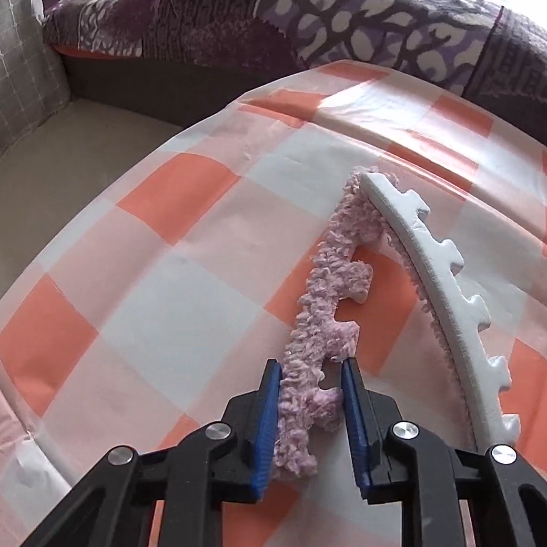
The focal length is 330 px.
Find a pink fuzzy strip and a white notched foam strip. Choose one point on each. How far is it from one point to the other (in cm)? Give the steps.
Pink fuzzy strip: at (319, 337), depth ≈ 12.4 cm
White notched foam strip: at (483, 375), depth ≈ 10.6 cm
Difference in the image plane ≈ 6.2 cm
Depth difference = 12.4 - 10.6 = 1.8 cm
Straight-line distance = √(difference in the image plane² + depth difference²) = √(6.2² + 1.8²) = 6.5 cm
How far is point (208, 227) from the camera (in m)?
0.155
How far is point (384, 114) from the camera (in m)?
0.211
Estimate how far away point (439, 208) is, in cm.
16.6
